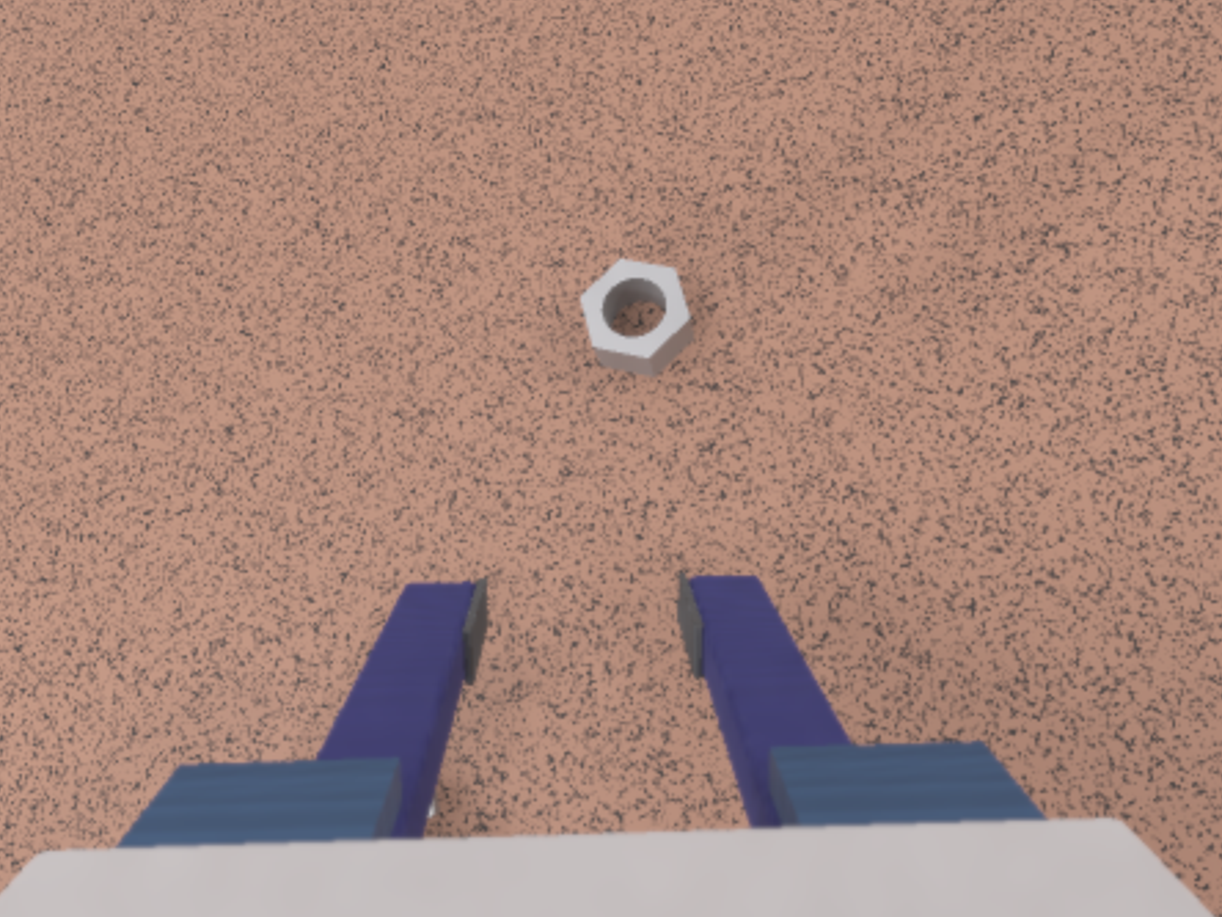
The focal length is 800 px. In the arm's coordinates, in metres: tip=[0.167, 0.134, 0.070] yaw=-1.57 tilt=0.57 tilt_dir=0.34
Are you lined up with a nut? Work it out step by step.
Nut: pixel (626, 293)
Spot straight below the gripper: (624, 620)
Gap right in the picture ≈ 0.005 m
Gap up in the picture ≈ 0.084 m
Picture right, in the arm's axes = (cos(yaw), sin(yaw)) = (cos(-1.57), sin(-1.57)) = (0.001, -1.000)
Picture up, in the arm's axes = (-sin(yaw), cos(yaw)) = (1.000, 0.001)
Move = gap right × picture right + gap up × picture up = 0.005 × (0.001, -1.000) + 0.084 × (1.000, 0.001) = (0.084, -0.005) m
New position = tip + move = (0.167, 0.134) + (0.084, -0.005) = (0.251, 0.129) m
Distance to move = √(0.084² + (-0.005)²) = 0.084 m
Lined up (within 0.02 m)? 0.084 ≥ 0.02, so no
